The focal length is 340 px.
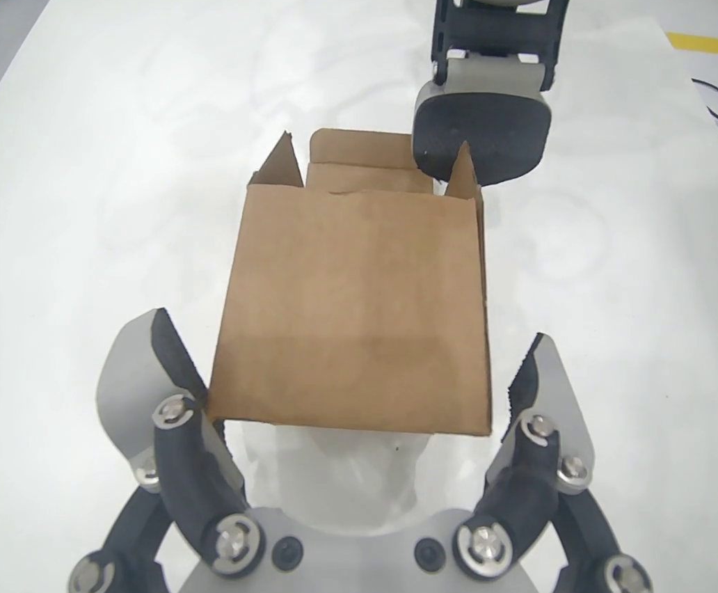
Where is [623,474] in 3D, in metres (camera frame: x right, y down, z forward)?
(0.135, 0.090, 0.155)

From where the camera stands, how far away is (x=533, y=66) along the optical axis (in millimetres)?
133

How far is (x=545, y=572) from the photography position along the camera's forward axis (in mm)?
139

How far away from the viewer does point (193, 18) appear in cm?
28.8

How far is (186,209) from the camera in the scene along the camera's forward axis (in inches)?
8.48

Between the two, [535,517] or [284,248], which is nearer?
[535,517]

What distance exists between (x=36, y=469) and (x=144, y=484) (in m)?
0.148

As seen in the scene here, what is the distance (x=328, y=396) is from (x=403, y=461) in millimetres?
88

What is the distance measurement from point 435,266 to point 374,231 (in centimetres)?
2.3

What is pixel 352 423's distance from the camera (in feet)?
0.310

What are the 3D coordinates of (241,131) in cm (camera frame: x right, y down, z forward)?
(-8.2, -11.6, 24.0)

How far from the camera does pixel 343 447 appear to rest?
0.162 m

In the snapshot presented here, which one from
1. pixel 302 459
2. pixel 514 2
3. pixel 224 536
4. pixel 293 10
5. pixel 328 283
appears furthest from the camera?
pixel 293 10

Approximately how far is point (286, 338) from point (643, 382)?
0.198 m

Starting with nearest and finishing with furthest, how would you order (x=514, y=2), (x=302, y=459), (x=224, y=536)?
(x=224, y=536), (x=514, y=2), (x=302, y=459)

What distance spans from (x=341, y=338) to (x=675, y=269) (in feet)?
0.766

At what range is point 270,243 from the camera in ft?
0.363

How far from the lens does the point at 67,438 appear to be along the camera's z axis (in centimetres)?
16.2

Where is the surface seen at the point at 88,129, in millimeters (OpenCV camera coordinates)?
(-199, -124, 242)

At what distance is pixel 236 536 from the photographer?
5.3 cm

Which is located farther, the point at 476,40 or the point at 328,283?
the point at 476,40

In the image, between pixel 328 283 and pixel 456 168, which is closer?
pixel 328 283

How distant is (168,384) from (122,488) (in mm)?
121
